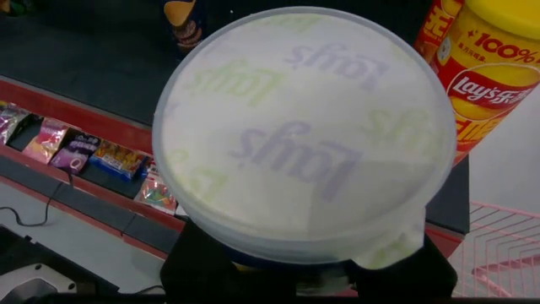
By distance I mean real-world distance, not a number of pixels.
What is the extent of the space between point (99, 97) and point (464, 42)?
17.72 inches

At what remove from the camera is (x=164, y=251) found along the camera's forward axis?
1.09 metres

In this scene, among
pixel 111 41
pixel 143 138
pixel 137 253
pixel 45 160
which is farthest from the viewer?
pixel 137 253

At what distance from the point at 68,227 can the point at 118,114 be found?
112.1 cm

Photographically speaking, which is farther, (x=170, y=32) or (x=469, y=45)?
(x=170, y=32)

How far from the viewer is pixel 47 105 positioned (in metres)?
0.43

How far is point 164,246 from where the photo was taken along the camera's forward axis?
1094 mm

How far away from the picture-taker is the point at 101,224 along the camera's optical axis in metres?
1.16

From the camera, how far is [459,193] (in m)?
0.31

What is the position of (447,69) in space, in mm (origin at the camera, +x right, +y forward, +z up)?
(124, 191, 59)

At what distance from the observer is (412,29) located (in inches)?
16.74

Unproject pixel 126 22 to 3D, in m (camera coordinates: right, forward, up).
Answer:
(-0.274, 0.533, 0.255)

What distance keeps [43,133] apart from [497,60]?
1.11 m

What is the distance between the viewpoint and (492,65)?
0.546 ft

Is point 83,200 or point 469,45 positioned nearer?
point 469,45

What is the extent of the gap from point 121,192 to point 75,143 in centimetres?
24.9

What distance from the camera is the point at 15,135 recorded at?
2.980ft

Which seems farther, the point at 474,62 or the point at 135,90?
the point at 135,90

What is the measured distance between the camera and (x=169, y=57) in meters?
0.47

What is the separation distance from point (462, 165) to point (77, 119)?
1.753 ft

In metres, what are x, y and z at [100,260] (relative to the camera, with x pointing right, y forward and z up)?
(-0.688, 1.142, -0.436)

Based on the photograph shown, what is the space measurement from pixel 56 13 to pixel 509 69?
0.73 metres

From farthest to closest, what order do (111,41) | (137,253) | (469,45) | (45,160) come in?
(137,253) → (45,160) → (111,41) → (469,45)
